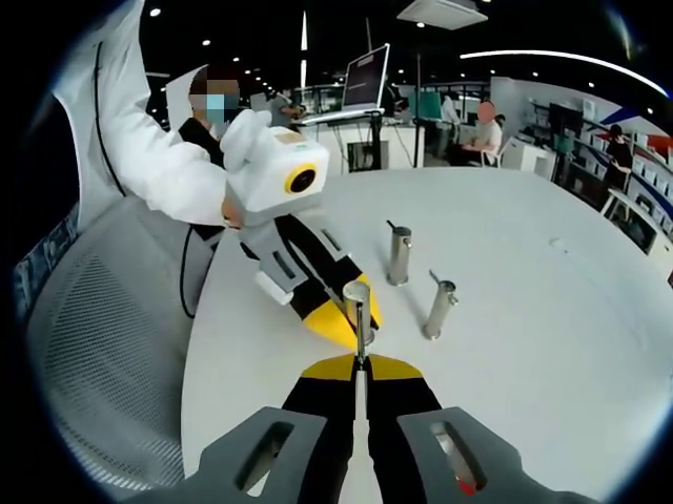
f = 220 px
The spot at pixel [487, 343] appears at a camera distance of 173 mm.
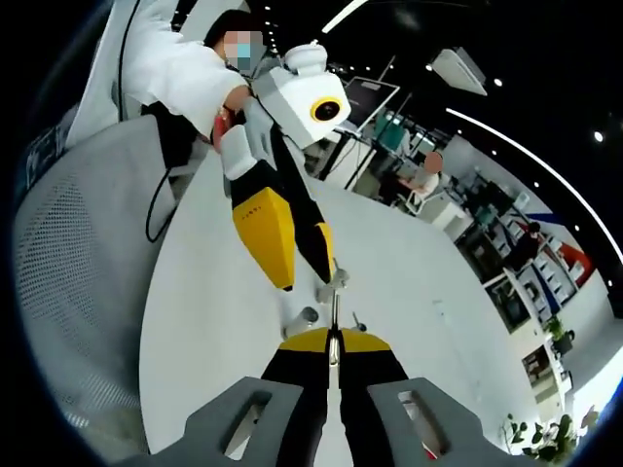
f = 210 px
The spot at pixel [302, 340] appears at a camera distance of 94 mm.
